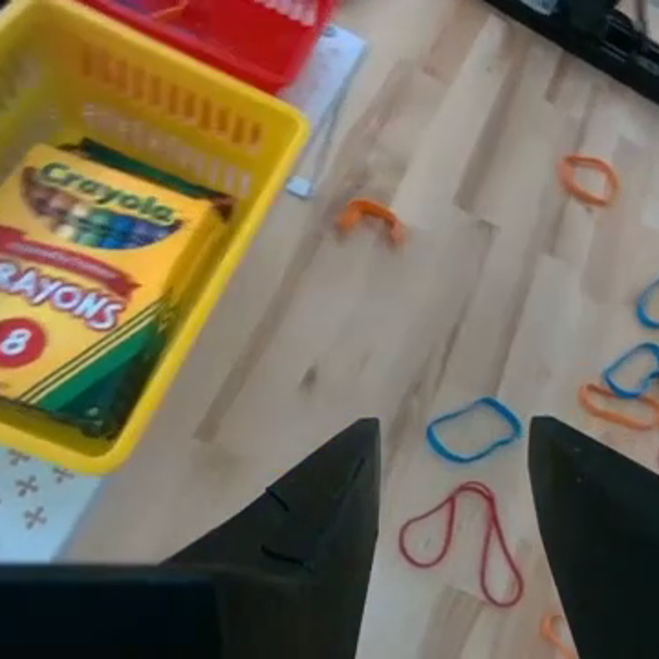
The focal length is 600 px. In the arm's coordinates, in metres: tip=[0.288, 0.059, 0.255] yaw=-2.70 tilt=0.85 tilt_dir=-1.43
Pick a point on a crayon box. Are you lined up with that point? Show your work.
Crayon box: pixel (32, 326)
Where the gripper would land if it went straight down: (276, 564)
Gap right in the image ≈ -0.106 m
Gap up in the image ≈ 0.058 m
Image right, in the arm's axes = (cos(yaw), sin(yaw)) = (cos(-2.70), sin(-2.70)) = (-0.904, -0.427)
Image up, in the arm's axes = (-sin(yaw), cos(yaw)) = (0.427, -0.904)
Move = gap right × image right + gap up × image up = -0.106 × (-0.904, -0.427) + 0.058 × (0.427, -0.904) = (0.121, -0.007) m
Target = tip + move = (0.288, 0.059) + (0.121, -0.007) = (0.409, 0.052) m
Length of the move = √(0.121² + (-0.007)²) = 0.121 m
Lined up (within 0.02 m)? 0.121 ≥ 0.02, so no
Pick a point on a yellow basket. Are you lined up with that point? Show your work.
Yellow basket: pixel (57, 79)
Where the gripper would land if it went straight down: (276, 564)
Gap right in the image ≈ -0.123 m
Gap up in the image ≈ 0.164 m
Image right, in the arm's axes = (cos(yaw), sin(yaw)) = (cos(-2.70), sin(-2.70)) = (-0.904, -0.427)
Image up, in the arm's axes = (-sin(yaw), cos(yaw)) = (0.427, -0.904)
Move = gap right × image right + gap up × image up = -0.123 × (-0.904, -0.427) + 0.164 × (0.427, -0.904) = (0.181, -0.096) m
Target = tip + move = (0.288, 0.059) + (0.181, -0.096) = (0.469, -0.037) m
Length of the move = √(0.181² + (-0.096)²) = 0.205 m
Lined up (within 0.02 m)? 0.205 ≥ 0.02, so no
